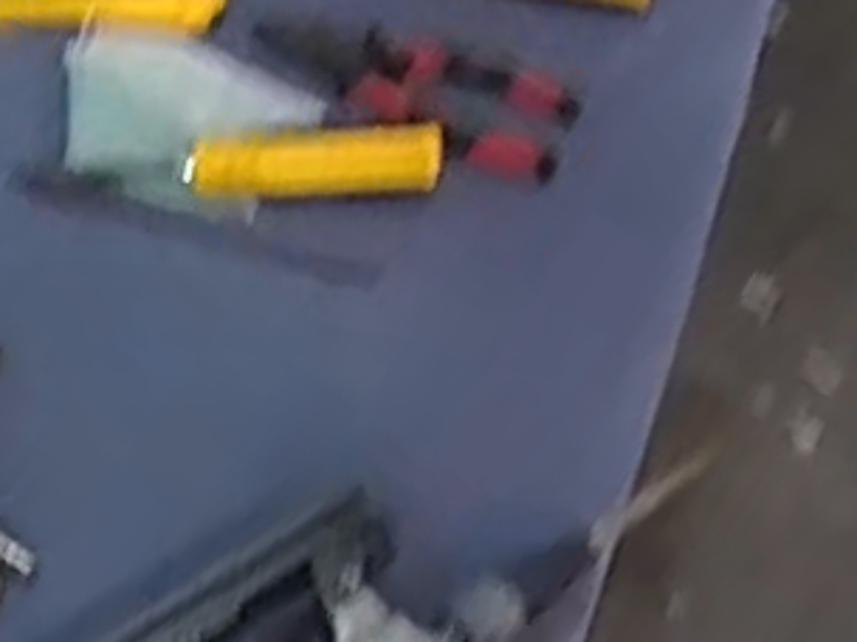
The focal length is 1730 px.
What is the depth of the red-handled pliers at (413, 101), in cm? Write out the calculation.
Edges: (251, 34), (557, 156)
Real span across the line of sight ≈ 16.0 cm
Span in the image = sqrt((557 - 251)^2 + (156 - 34)^2) = 329 px
Distance from the camera = focal length * real span / span in the image = 1730 * 16.0 / 329 = 84.1 cm
